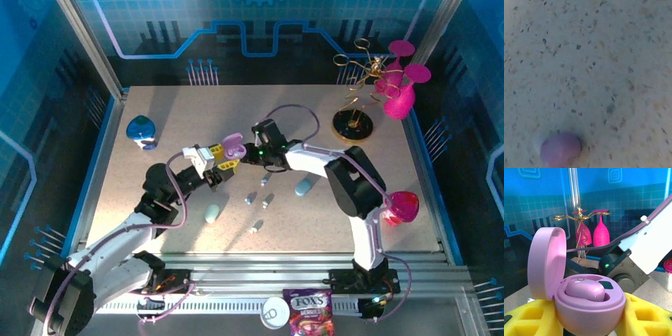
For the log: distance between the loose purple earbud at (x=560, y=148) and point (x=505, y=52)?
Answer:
0.083 m
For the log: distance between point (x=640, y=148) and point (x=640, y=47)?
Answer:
0.046 m
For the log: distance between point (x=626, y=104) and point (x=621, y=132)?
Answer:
0.014 m
